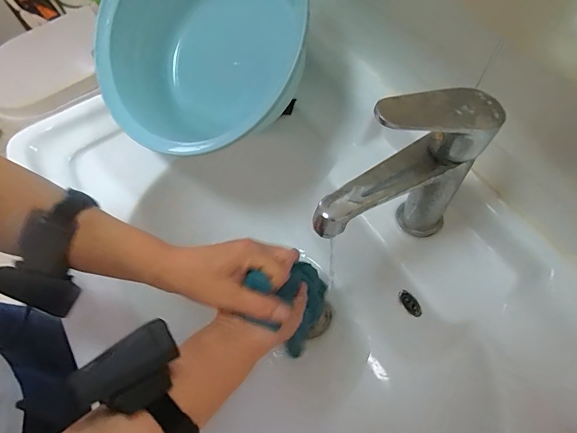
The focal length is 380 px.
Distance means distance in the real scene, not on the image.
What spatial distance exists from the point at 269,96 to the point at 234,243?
254 mm

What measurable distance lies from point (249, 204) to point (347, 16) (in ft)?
0.914

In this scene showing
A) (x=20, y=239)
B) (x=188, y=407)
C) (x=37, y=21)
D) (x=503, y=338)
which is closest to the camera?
(x=188, y=407)

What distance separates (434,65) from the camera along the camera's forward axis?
41.0 centimetres

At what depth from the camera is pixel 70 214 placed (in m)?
0.317

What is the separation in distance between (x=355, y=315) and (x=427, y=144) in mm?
291

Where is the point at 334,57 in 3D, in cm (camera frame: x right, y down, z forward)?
(6.4, -22.3, 53.1)

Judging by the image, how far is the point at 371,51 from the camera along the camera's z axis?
48.3cm

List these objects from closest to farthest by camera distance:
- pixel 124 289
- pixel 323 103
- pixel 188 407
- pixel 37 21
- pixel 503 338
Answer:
pixel 188 407 → pixel 503 338 → pixel 124 289 → pixel 323 103 → pixel 37 21

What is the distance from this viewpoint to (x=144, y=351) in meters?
0.270

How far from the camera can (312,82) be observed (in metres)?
0.541

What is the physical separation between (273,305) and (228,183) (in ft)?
0.806

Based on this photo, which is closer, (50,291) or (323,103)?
(50,291)

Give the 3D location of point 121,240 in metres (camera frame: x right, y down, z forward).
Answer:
(-0.146, 0.021, 0.333)

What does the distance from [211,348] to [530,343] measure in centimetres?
30.8

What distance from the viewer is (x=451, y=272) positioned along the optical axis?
424 mm

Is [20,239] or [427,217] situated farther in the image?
[427,217]

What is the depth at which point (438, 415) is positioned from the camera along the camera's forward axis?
0.443 meters

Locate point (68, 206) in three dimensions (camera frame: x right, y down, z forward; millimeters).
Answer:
(-185, -8, 319)

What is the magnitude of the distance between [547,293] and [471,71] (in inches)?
9.30

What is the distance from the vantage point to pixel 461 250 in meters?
0.432

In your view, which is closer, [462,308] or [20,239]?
[20,239]

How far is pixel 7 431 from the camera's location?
0.325 m
